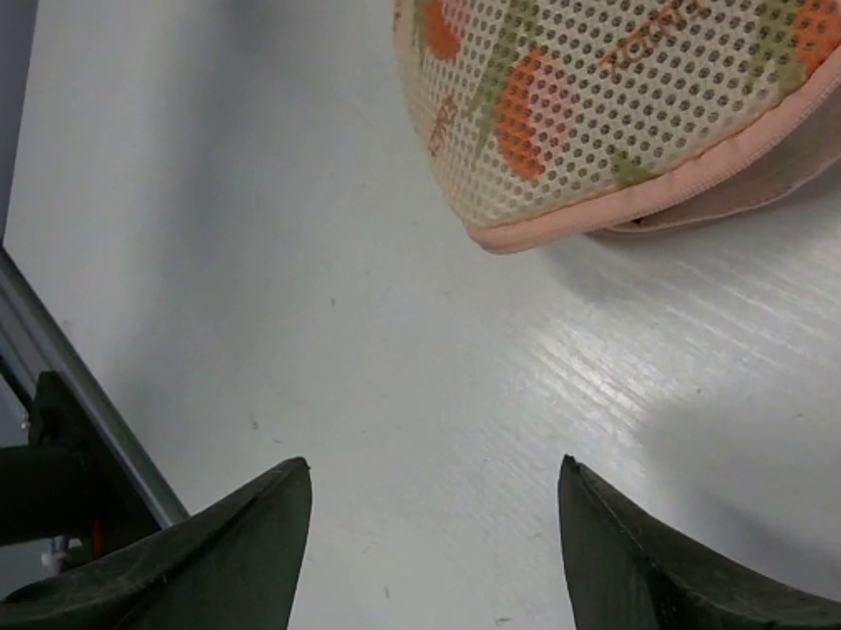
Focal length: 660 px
Which direction, left or right, aligns the end effector with the bag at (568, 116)? The answer is right.
How much distance separates the camera from the bag? Estimated at 0.149 m.
